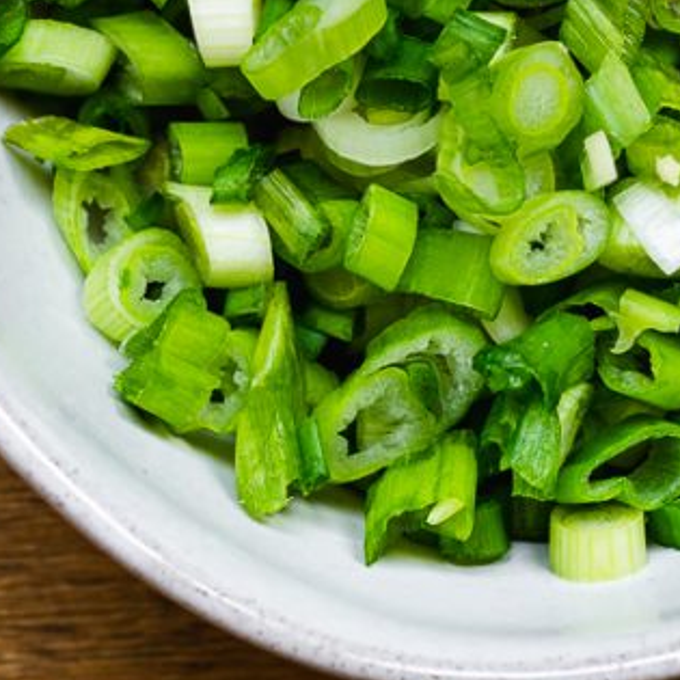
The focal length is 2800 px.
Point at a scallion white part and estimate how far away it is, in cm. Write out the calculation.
Location: (376, 141)
Opposite edges: (316, 139), (437, 141)
Size in the image = sqrt((437 - 316)^2 + (141 - 139)^2) = 121 px
True size ≈ 1.1 cm
Depth = focal length * true size / size in the image = 2800 * 1.1 / 121 = 25.5 cm
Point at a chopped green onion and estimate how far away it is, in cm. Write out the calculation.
Location: (273, 415)
Opposite edges: (264, 514), (281, 288)
Size in the image = sqrt((281 - 264)^2 + (514 - 288)^2) = 227 px
True size ≈ 2.1 cm
Depth = focal length * true size / size in the image = 2800 * 2.1 / 227 = 25.9 cm
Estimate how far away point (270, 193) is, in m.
0.26
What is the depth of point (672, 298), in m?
0.26
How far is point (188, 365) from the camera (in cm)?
25.6
